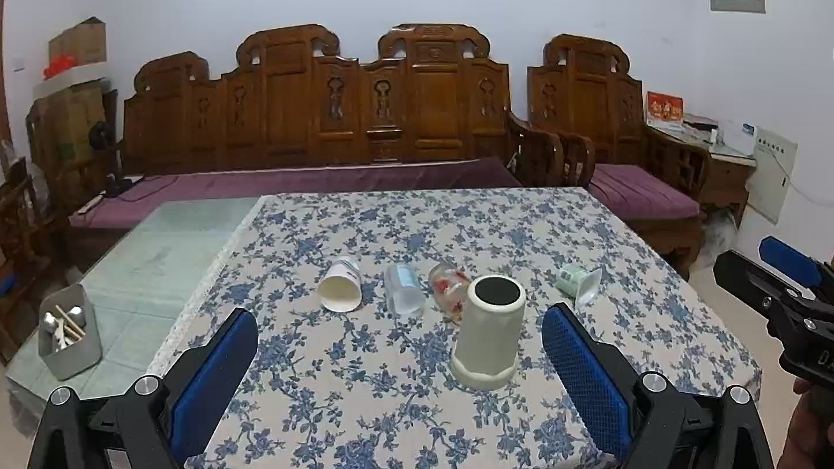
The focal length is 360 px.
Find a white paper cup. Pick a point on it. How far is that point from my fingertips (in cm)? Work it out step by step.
Where the fingertips would meet: at (400, 301), depth ≈ 13.1 cm
White paper cup: at (339, 286), depth ≈ 54.4 cm
Ahead = object depth − fingertip depth = 54.4 − 13.1 = 41.3 cm
Right of the fingertips ≈ -9.5 cm
Down from the fingertips ≈ 8.6 cm
Straight-line distance = √(ahead² + right² + down²) = √(41.3² + (-9.5)² + 8.6²) = 43.2 cm
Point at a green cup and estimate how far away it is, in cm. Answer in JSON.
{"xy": [579, 283], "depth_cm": 52.5}
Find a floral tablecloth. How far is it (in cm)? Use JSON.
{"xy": [379, 394], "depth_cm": 40.8}
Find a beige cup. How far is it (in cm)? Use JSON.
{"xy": [487, 334], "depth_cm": 37.3}
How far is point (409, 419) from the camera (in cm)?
37.1
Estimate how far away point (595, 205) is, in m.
0.904
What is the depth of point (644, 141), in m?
1.561
